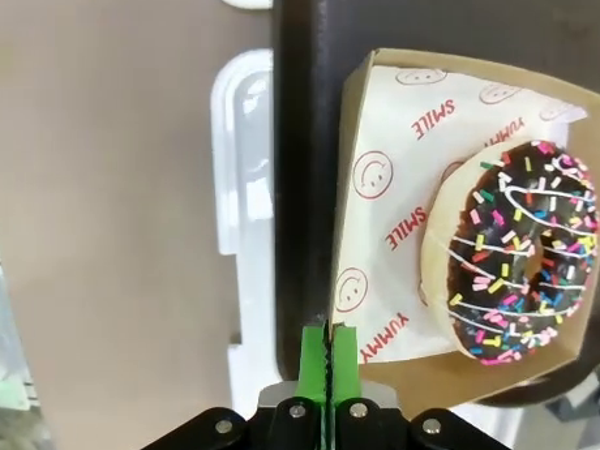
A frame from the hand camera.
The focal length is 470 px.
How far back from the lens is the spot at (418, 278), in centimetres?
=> about 17.3cm
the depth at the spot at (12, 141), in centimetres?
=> about 40.8cm
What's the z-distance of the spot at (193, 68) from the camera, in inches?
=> about 15.8in
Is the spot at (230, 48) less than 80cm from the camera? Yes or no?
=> yes
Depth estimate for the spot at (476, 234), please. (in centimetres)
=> about 15.2cm
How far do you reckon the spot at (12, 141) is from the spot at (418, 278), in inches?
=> about 16.5in
